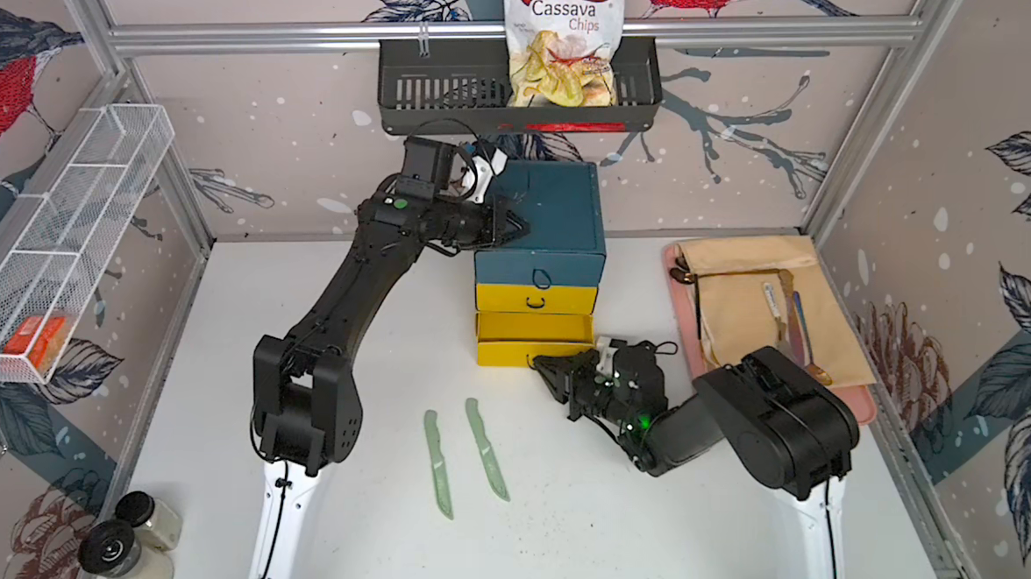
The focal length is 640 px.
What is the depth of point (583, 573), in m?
0.842
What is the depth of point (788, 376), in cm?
62.1
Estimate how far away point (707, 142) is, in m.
1.161
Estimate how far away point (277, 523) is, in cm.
63.4
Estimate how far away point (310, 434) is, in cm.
62.0
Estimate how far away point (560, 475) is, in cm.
92.4
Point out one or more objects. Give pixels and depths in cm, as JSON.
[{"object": "black wire basket", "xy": [427, 85], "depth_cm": 95.8}, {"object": "horizontal aluminium bar", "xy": [777, 34], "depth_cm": 94.6}, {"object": "red packet in rack", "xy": [39, 337], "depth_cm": 65.2}]
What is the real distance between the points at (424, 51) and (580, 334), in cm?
51.3
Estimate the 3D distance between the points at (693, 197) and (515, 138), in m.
0.377
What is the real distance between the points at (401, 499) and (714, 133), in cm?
82.3
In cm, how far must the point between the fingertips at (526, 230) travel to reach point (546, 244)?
4.0
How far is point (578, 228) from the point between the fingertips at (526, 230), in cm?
7.6
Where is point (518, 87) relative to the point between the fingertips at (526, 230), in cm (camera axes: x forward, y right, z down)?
-3.4, -1.4, -19.9
